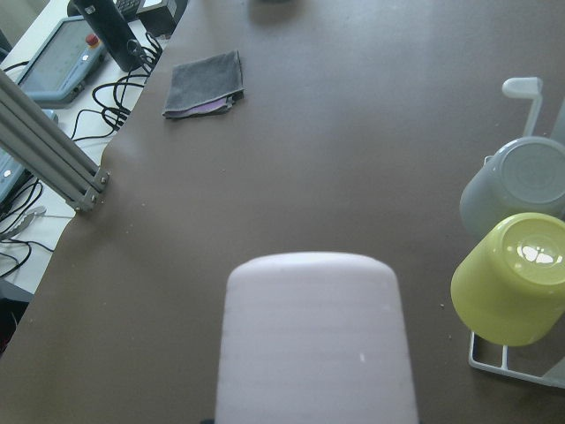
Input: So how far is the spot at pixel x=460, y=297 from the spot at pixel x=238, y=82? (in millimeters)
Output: 503
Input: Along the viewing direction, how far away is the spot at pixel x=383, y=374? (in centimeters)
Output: 9.3
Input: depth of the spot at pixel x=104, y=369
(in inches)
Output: 18.4
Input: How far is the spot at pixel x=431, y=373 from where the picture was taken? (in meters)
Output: 0.376
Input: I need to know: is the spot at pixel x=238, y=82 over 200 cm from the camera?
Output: No
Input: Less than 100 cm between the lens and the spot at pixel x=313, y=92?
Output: Yes
